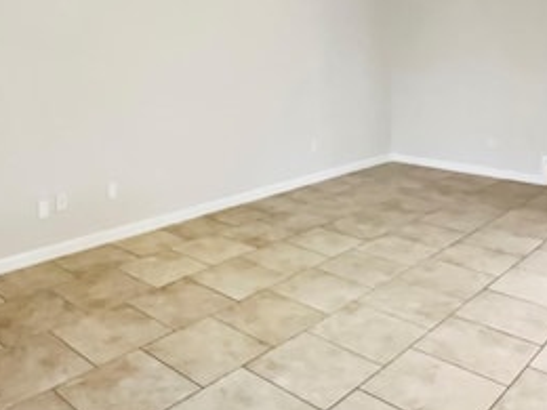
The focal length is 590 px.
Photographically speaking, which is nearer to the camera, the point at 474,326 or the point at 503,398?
the point at 503,398

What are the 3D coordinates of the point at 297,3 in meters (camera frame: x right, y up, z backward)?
(0.22, 2.02, -5.70)

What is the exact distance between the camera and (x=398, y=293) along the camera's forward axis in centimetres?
363

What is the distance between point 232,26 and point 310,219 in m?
1.80

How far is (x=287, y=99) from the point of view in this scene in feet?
18.9

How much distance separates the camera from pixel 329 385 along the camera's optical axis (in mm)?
2671

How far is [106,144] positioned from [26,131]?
2.06 ft

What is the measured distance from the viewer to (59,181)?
3909 mm

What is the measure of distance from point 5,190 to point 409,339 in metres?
2.55

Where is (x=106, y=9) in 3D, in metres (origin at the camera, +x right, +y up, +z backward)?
(-1.19, 1.39, -3.95)

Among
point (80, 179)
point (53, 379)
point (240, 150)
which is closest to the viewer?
point (53, 379)

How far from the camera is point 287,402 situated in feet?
8.32

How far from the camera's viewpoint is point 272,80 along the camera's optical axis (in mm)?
5544

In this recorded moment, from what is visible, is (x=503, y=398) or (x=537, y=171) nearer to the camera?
(x=503, y=398)

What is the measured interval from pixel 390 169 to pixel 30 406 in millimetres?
5185

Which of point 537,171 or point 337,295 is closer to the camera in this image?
point 337,295

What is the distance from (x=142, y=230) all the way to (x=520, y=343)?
2.70 meters

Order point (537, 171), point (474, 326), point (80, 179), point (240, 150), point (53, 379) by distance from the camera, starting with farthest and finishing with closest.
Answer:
point (537, 171) > point (240, 150) > point (80, 179) > point (474, 326) > point (53, 379)

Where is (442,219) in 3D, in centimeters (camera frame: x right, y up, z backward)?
(138, -10, -507)

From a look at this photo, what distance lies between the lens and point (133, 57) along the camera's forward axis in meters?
4.20

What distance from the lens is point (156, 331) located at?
3.08 m

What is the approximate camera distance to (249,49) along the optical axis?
17.1ft

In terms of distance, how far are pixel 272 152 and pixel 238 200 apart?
0.65 metres
